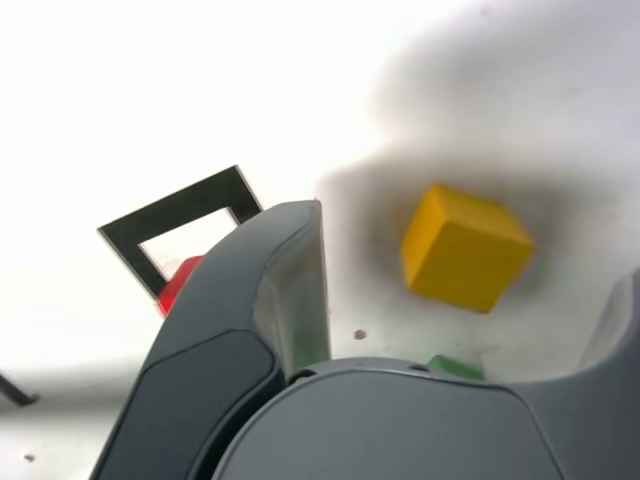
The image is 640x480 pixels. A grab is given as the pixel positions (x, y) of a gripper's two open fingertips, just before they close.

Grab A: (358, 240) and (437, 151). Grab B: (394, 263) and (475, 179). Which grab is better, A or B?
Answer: B

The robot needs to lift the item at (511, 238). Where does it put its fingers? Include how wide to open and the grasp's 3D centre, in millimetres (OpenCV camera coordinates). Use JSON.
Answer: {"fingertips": [[377, 197], [527, 265]], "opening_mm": 86, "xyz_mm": [68, -4, 192]}

